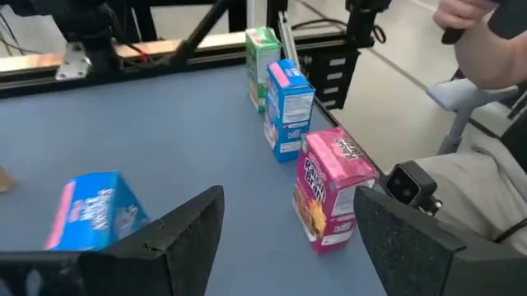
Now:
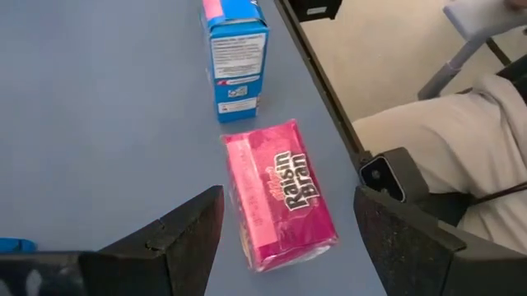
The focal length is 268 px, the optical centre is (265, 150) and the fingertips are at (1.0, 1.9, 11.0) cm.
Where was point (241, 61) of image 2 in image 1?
[299, 110]
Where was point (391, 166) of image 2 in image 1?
[409, 173]
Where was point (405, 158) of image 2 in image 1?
[418, 169]
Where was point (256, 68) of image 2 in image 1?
[306, 116]
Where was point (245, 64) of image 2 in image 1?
[301, 113]
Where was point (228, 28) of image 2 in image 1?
[293, 90]
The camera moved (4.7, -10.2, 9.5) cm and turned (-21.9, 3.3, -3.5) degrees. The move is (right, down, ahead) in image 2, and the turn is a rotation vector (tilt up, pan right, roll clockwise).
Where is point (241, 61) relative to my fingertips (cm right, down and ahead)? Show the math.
Match in image 1: (299, 110)
Lens distortion: small
Without the rotation = (299, 110) rotated by (21.9, -3.3, 3.5) degrees = (293, -4)
Shift in y = -4 − 61 = -65 px
Pixels from centre = -4 − 150 = -154 px
Depth = (focal length × move down − pixels from centre × move ahead) ÷ shift = (268 × (-10.2) − (-154) × 9.5) ÷ (-65) = (-2733.6 − (-1463)) ÷ (-65) = -1270.6 ÷ (-65) = 19.5 cm
Right of the camera = (x − centre x) × depth ÷ focal length = (241 − 265) × 19.5 ÷ 268 = -1.7 cm
Down from the camera = (y − centre y) × depth ÷ focal length = (61 − 150) × 19.5 ÷ 268 = -6.5 cm
From the fingertips = (right, down, depth) − fingertips = (-1.7, -6.5, 19.5) − (1.0, 1.9, 11.0) = (-2.7, -8.4, 8.5) cm
If I closed now, would that point be between the fingertips? no
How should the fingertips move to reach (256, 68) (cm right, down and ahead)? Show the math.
Match in image 1: (306, 116)
Lens distortion: small
Without the rotation = (306, 116) rotated by (21.9, -3.3, 3.5) degrees = (300, 4)
Shift in y = 4 − 68 = -64 px
Pixels from centre = 4 − 150 = -146 px
Depth = (focal length × move down − pixels from centre × move ahead) ÷ shift = (268 × (-10.2) − (-146) × 9.5) ÷ (-64) = (-2733.6 − (-1387)) ÷ (-64) = -1346.6 ÷ (-64) = 21.0 cm
Right of the camera = (x − centre x) × depth ÷ focal length = (256 − 265) × 21.0 ÷ 268 = -0.7 cm
Down from the camera = (y − centre y) × depth ÷ focal length = (68 − 150) × 21.0 ÷ 268 = -6.4 cm
From the fingertips = (right, down, depth) − fingertips = (-0.7, -6.4, 21.0) − (1.0, 1.9, 11.0) = (-1.7, -8.3, 10.0) cm
If I closed now, would that point be between the fingertips? no
